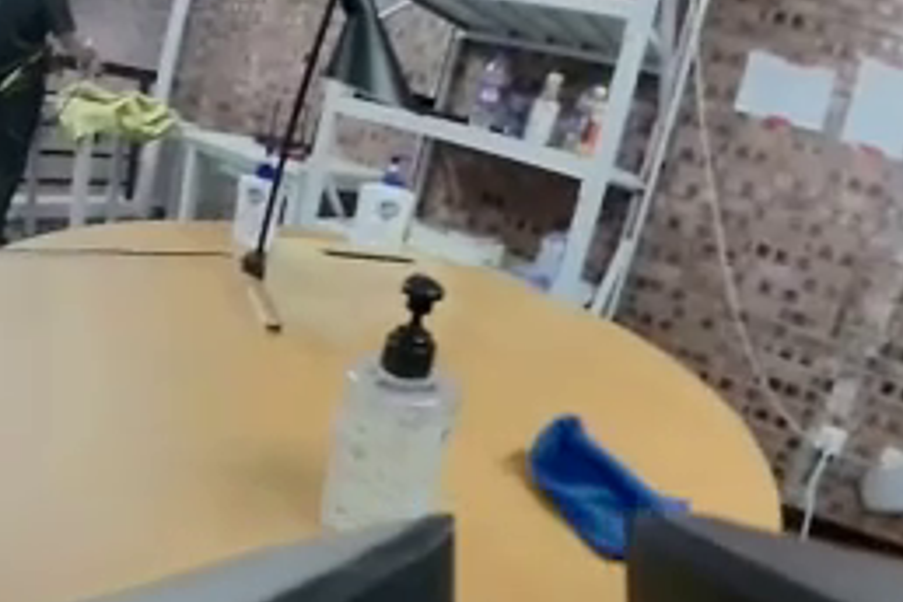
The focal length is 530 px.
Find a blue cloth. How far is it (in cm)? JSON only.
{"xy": [572, 467], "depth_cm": 39.9}
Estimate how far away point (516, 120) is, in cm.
178.8
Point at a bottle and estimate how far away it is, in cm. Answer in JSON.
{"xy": [400, 407], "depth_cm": 27.9}
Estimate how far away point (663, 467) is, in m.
0.491
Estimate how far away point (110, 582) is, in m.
0.208
